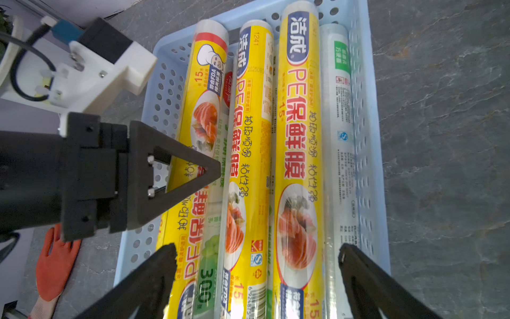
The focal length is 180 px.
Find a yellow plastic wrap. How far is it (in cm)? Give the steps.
Pixel: (299, 166)
Edge pixels: (276, 159), (321, 160)
Size in the image = sqrt((321 - 276)**2 + (160 - 159)**2) = 45 px
True size ~ 3.8 cm
Distance = focal length * true size / size in the image = 180 * 3.8 / 45 = 15.2 cm
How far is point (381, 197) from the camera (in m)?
0.118
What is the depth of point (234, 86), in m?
0.229
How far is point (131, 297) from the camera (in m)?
0.064
